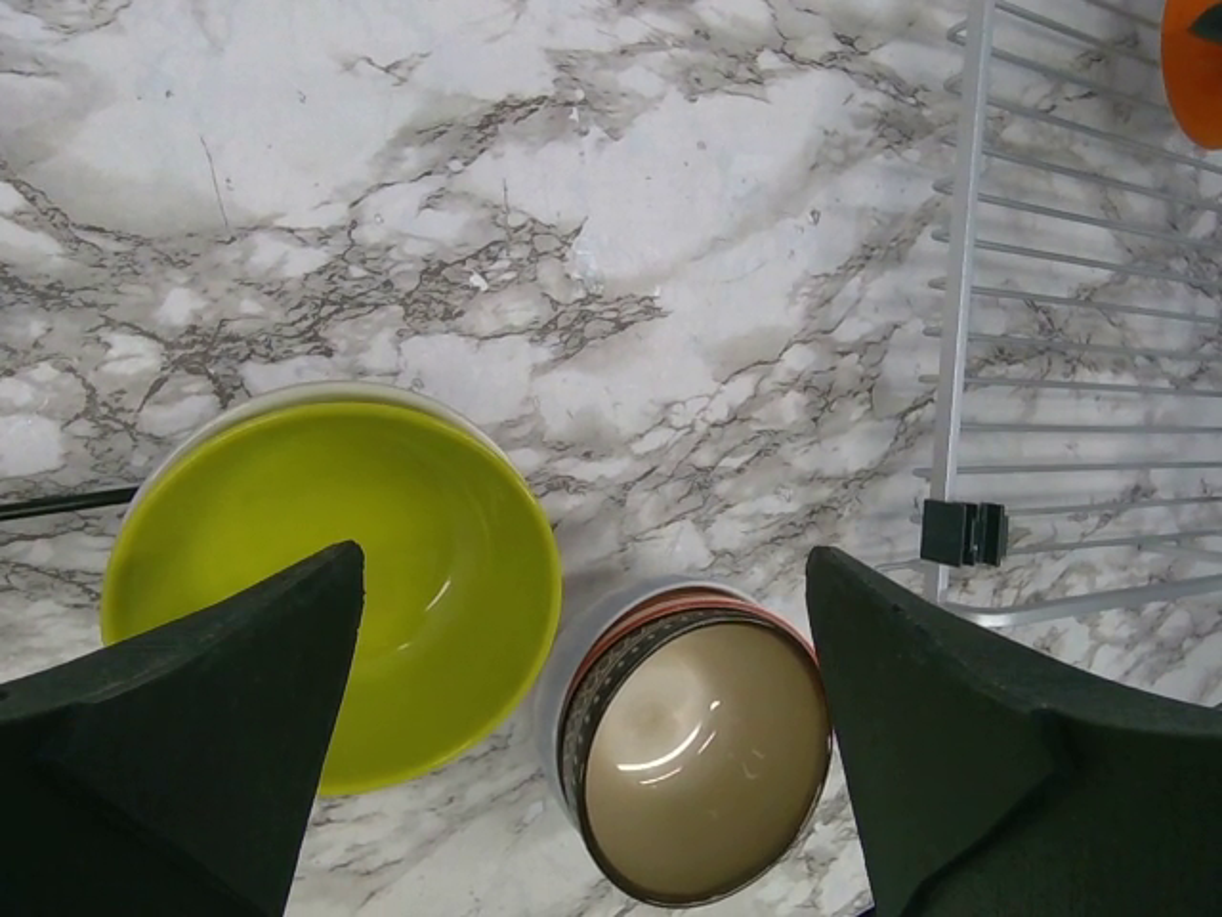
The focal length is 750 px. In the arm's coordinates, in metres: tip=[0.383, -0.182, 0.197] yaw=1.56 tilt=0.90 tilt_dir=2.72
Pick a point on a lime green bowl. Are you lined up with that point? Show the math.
Lime green bowl: at (451, 530)
Spot straight below the gripper: (458, 509)
Error right in the picture ≈ 0.000 m
Error up in the picture ≈ -0.008 m
Picture right, in the arm's axes = (cos(yaw), sin(yaw)) = (cos(1.56), sin(1.56)) = (0.011, 1.000)
Picture up, in the arm's axes = (-sin(yaw), cos(yaw)) = (-1.000, 0.011)
Move = error right × picture right + error up × picture up = 0.000 × (0.011, 1.000) + (-0.008) × (-1.000, 0.011) = (0.008, 0.000) m
Goal = tip + move = (0.383, -0.182) + (0.008, 0.000) = (0.391, -0.182) m
Length of the move = √(0.008² + 0.000²) = 0.008 m
Lined up (within 0.02 m)? 0.008 < 0.02, so yes
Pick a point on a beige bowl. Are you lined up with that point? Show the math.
Beige bowl: at (697, 730)
Spot straight below the gripper: (458, 509)
Error right in the picture ≈ 0.118 m
Error up in the picture ≈ -0.112 m
Picture right, in the arm's axes = (cos(yaw), sin(yaw)) = (cos(1.56), sin(1.56)) = (0.011, 1.000)
Picture up, in the arm's axes = (-sin(yaw), cos(yaw)) = (-1.000, 0.011)
Move = error right × picture right + error up × picture up = 0.118 × (0.011, 1.000) + (-0.112) × (-1.000, 0.011) = (0.113, 0.117) m
Goal = tip + move = (0.383, -0.182) + (0.113, 0.117) = (0.496, -0.065) m
Length of the move = √(0.113² + 0.117²) = 0.163 m
Lined up (within 0.02 m)? 0.163 ≥ 0.02, so no
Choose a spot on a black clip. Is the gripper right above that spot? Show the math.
Black clip: at (961, 533)
Spot straight below the gripper: (458, 509)
Error right in the picture ≈ 0.238 m
Error up in the picture ≈ -0.026 m
Picture right, in the arm's axes = (cos(yaw), sin(yaw)) = (cos(1.56), sin(1.56)) = (0.011, 1.000)
Picture up, in the arm's axes = (-sin(yaw), cos(yaw)) = (-1.000, 0.011)
Move = error right × picture right + error up × picture up = 0.238 × (0.011, 1.000) + (-0.026) × (-1.000, 0.011) = (0.029, 0.238) m
Goal = tip + move = (0.383, -0.182) + (0.029, 0.238) = (0.412, 0.056) m
Length of the move = √(0.029² + 0.238²) = 0.240 m
Lined up (within 0.02 m)? 0.240 ≥ 0.02, so no
